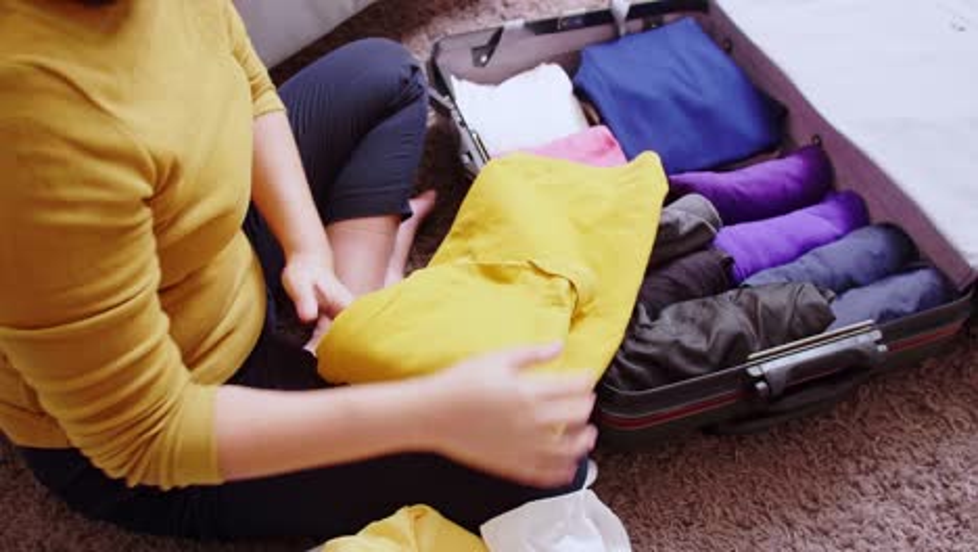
The folded blue clothing at pixel <678, 99> has a depth from the camera of 5.9 feet.
Measured from the camera, the yellow garment in hands at pixel <515, 274> is 4.7 feet away.
Of the rolled clothing at pixel <715, 333> and the white folded clothing at pixel <521, 109>, the one in front from the camera's view is the rolled clothing.
The distance between the lens and the purple rolled clothing at pixel <761, 187> is 5.6 feet.
The z-distance from the camera to the surface at <143, 458> is 3.8 feet.
When the surface at <126, 448> and the surface at <820, 40> are compared by distance to the camera, the closer is the surface at <126, 448>.
The distance between the lens and the surface at <103, 237> is 3.5 feet.
